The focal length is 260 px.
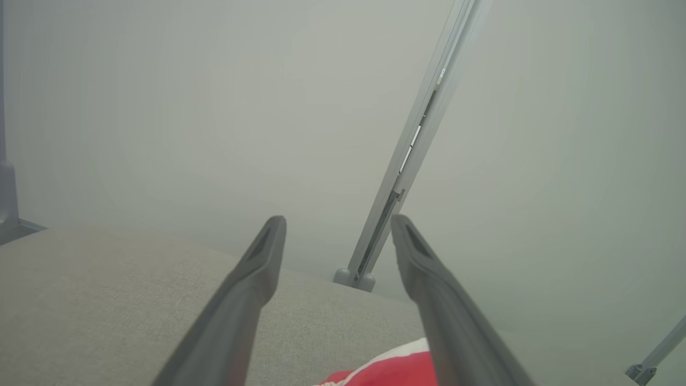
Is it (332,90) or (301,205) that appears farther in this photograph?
(301,205)

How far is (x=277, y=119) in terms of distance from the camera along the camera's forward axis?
58.6cm

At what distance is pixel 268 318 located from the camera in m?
0.31

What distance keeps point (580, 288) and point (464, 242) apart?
36.8 centimetres

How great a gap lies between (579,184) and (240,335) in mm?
821

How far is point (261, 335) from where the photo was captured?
283mm

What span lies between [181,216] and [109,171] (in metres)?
0.20

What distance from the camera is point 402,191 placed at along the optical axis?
644 millimetres

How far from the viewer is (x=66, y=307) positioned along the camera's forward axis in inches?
9.53

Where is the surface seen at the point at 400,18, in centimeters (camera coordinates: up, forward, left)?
(34.4, 52.5, -11.8)

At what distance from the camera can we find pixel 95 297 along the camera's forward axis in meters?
0.26

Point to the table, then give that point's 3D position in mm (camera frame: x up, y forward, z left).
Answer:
[107, 301], at (-116, 264, 242)

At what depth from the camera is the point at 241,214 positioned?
0.66 meters

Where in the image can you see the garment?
(392, 369)

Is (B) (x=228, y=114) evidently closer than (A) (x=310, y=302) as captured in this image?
No

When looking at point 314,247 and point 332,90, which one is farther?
point 314,247

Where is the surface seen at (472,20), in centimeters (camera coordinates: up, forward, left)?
(34.5, 52.7, -26.9)

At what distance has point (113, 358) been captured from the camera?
0.699ft

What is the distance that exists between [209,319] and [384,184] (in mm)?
590
